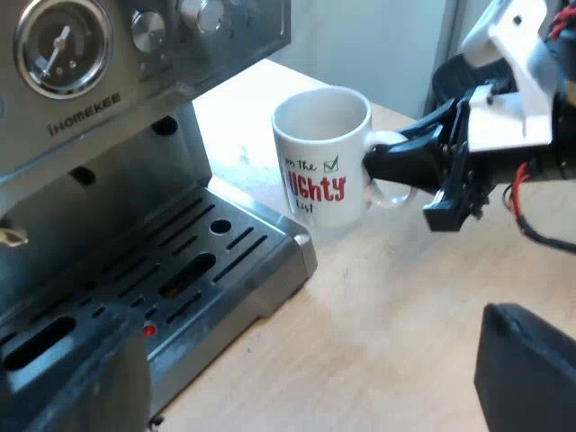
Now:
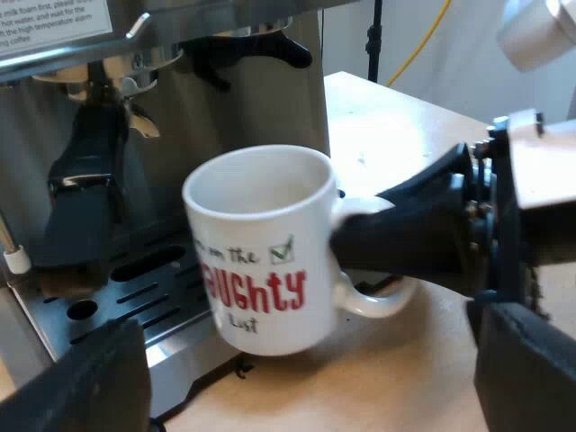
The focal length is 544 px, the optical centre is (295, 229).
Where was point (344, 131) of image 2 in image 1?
[223, 121]
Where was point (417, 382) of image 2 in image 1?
[316, 409]
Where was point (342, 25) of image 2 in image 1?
out of view
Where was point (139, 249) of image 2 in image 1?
[28, 328]
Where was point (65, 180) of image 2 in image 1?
out of view
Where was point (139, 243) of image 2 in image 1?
[26, 320]
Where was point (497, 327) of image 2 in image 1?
on the gripper
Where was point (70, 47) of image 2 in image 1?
out of view
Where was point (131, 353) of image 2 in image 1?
on the gripper
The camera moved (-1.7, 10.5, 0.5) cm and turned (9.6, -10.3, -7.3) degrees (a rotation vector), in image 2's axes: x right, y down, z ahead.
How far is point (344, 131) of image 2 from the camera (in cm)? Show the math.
Match in image 1: (223, 121)
Lens distortion: small
Corrected for the turn = (223, 121) rotated by (-9.6, 10.3, 7.3) degrees = (330, 212)
Shift in y = 212 - 131 = 81 px
Pixels from centre = 212 - 229 = -17 px
Depth = (focal length × move down - pixels from centre × move ahead) / shift = (544 × 10.5 - (-17) × 0.5) / 81 = (5712 - (-8.5)) / 81 = 5720.5 / 81 = 70.6 cm
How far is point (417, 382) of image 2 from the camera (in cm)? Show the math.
Match in image 1: (316, 409)
Lens distortion: small
Corrected for the turn = (316, 409) rotated by (-9.6, 10.3, 7.3) degrees = (389, 530)
Shift in y = 530 - 382 = 148 px
Pixels from centre = 530 - 229 = 301 px
Depth = (focal length × move down - pixels from centre × move ahead) / shift = (544 × 10.5 - 301 × 0.5) / 148 = (5712 - 150.5) / 148 = 5561.5 / 148 = 37.6 cm
